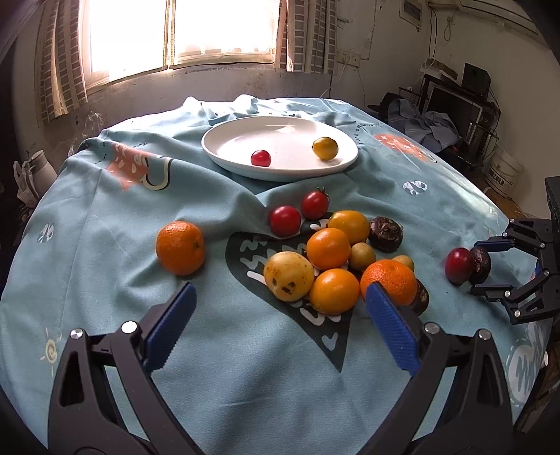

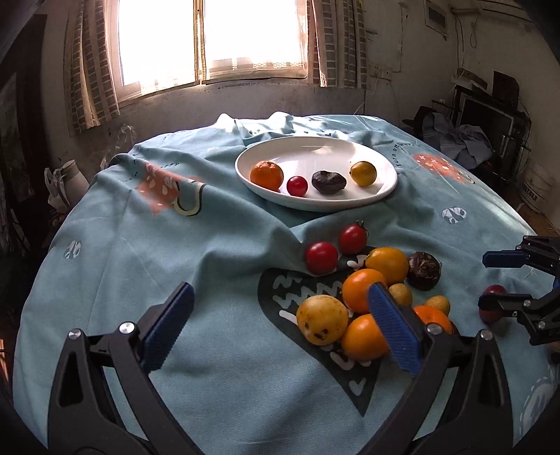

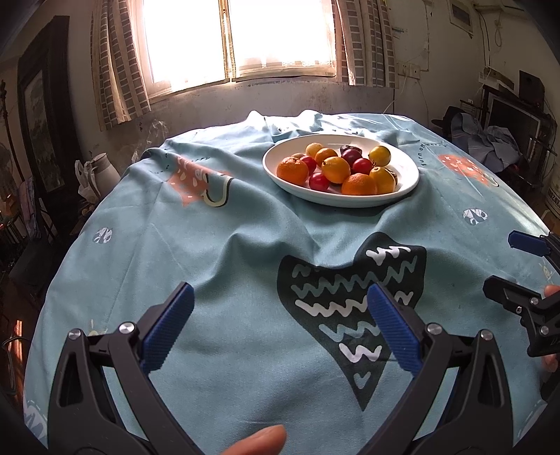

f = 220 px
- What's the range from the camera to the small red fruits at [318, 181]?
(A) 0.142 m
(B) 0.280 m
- B
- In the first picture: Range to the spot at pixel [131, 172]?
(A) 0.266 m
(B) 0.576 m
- A
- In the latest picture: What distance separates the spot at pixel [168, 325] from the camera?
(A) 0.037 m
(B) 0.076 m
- B
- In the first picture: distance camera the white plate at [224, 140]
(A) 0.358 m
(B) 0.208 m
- A
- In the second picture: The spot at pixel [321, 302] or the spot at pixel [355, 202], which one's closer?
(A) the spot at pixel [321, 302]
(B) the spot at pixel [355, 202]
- A
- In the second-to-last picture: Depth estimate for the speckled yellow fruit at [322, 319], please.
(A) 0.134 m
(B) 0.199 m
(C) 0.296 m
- A
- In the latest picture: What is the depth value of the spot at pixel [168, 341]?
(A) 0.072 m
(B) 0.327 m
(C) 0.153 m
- A
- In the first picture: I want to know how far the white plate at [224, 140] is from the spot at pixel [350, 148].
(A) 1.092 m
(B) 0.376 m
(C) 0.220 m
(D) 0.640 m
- C
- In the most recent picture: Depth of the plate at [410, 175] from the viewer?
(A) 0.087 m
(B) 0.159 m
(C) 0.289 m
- C
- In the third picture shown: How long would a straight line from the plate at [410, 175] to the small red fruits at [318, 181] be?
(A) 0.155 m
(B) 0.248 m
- A
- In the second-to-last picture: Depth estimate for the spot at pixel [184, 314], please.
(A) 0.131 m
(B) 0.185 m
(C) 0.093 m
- C
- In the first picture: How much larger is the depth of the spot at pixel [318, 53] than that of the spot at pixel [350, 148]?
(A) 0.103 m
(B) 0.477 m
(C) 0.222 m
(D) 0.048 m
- B
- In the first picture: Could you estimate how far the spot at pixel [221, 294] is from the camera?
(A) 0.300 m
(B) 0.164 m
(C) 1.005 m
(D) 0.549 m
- B
